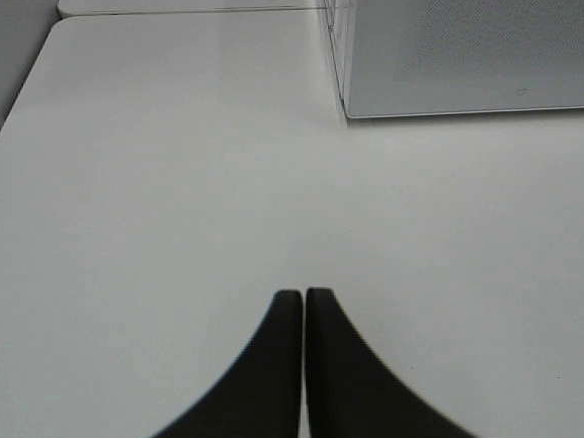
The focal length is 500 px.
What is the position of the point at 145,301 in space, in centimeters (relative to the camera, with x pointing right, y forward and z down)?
(-11.5, 39.8, 6.5)

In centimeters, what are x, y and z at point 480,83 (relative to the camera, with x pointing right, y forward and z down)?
(18.1, 47.5, -13.1)

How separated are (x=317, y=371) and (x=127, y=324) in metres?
0.331

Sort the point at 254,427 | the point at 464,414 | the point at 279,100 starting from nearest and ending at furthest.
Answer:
1. the point at 254,427
2. the point at 464,414
3. the point at 279,100

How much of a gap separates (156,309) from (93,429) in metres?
0.090

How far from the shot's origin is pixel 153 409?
349 mm

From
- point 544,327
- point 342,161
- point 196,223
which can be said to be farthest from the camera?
point 342,161

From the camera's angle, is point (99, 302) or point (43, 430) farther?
point (99, 302)

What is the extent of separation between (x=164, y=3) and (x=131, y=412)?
52.9cm

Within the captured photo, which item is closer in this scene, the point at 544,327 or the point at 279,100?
the point at 544,327

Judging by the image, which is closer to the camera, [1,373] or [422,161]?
[1,373]

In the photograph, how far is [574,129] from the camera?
49.8cm

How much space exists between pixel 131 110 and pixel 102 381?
29.3 cm

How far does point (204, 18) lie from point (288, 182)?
0.304 metres

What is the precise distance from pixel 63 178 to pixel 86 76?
0.158 metres

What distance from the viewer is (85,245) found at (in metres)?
0.434

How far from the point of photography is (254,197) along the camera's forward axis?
459 millimetres

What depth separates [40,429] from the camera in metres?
0.344

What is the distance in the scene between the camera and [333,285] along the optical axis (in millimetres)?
401

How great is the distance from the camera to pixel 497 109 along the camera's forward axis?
502 millimetres

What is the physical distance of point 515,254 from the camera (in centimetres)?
41.3

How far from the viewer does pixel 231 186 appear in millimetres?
468

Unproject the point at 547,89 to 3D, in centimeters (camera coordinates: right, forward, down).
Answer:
(25.0, 48.4, -12.7)
